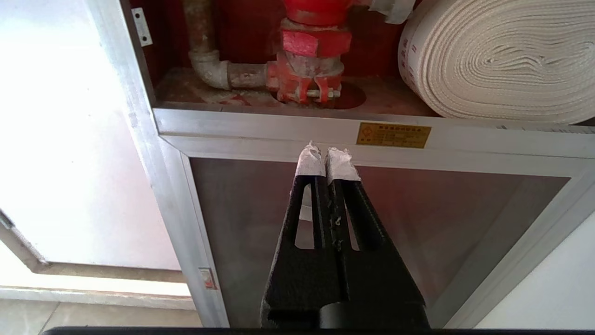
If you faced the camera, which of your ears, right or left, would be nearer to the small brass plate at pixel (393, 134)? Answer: left
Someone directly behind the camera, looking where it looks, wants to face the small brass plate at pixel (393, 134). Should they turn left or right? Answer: right
